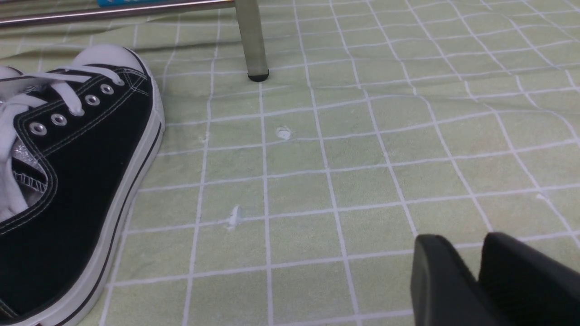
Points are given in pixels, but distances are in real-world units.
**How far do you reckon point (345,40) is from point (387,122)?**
Close to 153 mm.

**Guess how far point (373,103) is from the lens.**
It's about 371 mm away.

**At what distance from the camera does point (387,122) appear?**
352 mm from the camera.

